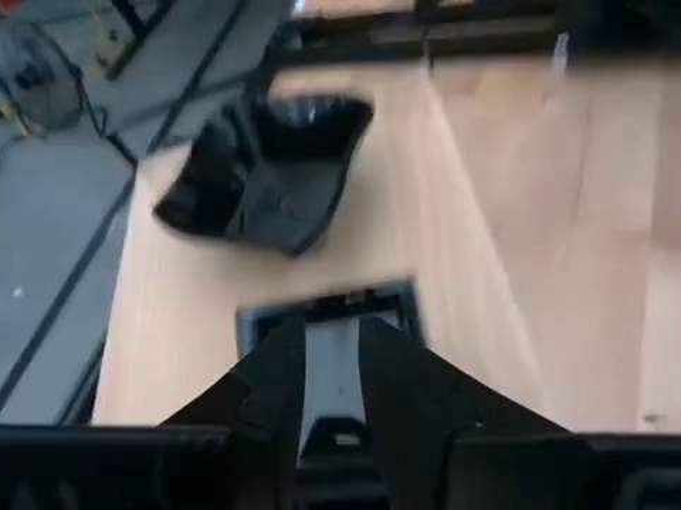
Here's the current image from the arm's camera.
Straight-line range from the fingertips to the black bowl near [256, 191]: 16 centimeters.
